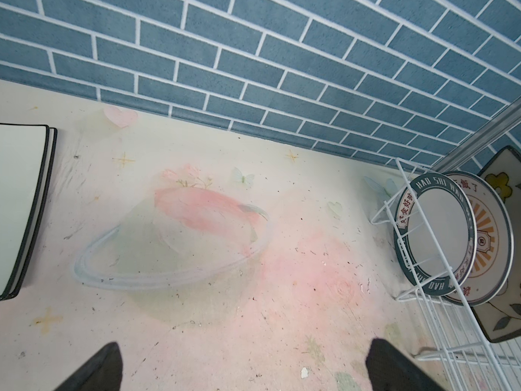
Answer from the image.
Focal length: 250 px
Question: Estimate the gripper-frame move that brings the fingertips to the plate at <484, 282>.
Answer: 342 millimetres to the right, 160 millimetres down, 206 millimetres forward

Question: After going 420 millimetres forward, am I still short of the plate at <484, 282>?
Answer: no

